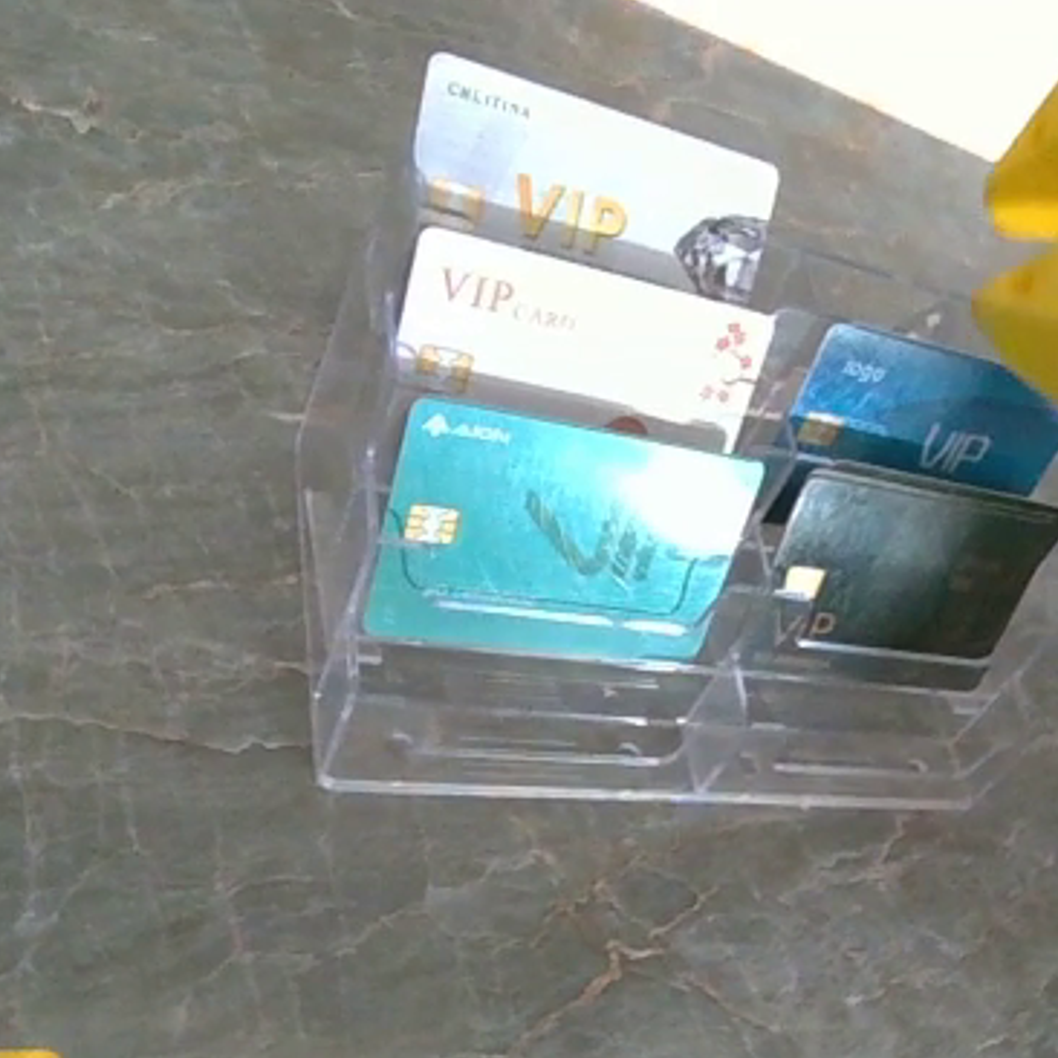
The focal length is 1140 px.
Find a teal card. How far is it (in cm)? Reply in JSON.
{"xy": [539, 536], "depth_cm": 25.4}
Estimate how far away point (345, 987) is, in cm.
23.4
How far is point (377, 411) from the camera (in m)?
0.234
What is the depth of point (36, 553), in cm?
25.3
